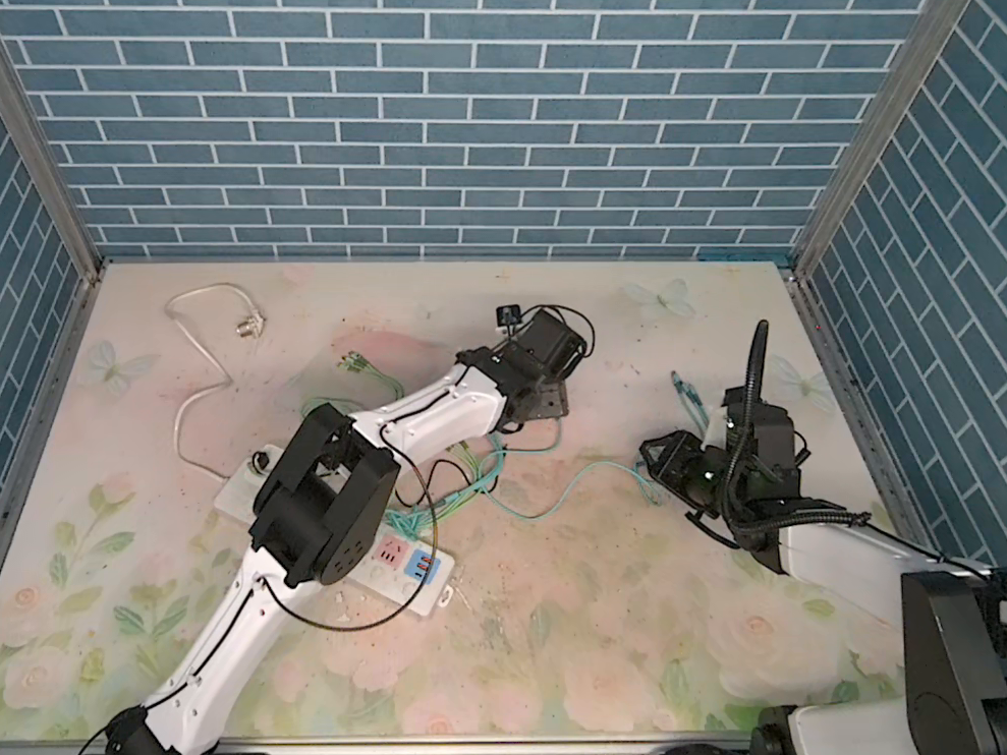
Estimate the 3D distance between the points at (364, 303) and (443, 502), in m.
0.369
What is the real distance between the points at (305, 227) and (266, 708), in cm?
71.5
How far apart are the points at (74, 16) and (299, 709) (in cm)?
88.5
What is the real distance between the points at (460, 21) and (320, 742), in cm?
86.7
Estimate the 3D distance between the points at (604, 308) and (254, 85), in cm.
63.6
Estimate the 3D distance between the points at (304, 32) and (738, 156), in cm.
65.5
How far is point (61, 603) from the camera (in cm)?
88.5
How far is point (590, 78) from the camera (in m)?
1.021
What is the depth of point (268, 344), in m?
1.135
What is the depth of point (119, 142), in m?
1.099
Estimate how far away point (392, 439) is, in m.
0.637
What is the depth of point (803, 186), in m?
1.171
